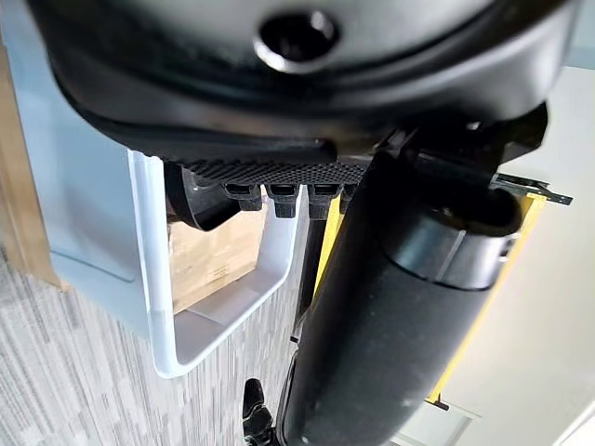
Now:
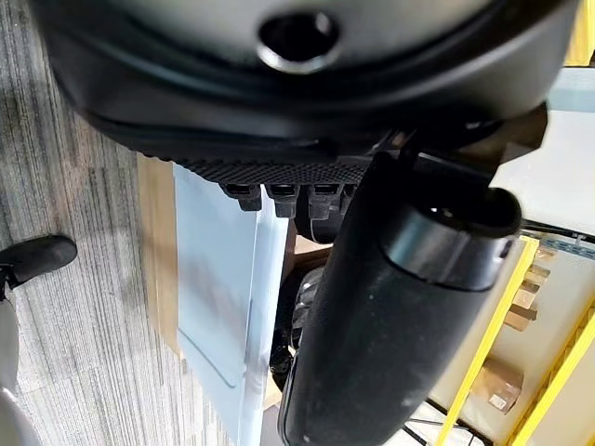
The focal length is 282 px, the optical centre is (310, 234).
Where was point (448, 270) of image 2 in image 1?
on the gripper
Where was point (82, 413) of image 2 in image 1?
out of view
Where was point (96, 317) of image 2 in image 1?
out of view
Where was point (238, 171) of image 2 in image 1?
on the gripper
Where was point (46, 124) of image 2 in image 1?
out of view
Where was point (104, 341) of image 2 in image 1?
out of view
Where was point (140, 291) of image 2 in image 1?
out of view
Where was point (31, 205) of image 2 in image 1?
out of view
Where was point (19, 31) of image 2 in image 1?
out of view
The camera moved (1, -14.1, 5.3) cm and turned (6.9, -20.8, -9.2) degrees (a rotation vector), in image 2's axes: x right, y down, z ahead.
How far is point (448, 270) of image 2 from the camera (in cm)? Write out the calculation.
Same point in image 1: it moves with the camera, so can't triangulate
Depth by eye ~ 5.5 cm
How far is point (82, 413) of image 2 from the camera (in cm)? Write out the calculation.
Same point in image 1: out of view, so can't triangulate
Depth by eye ~ 68.7 cm
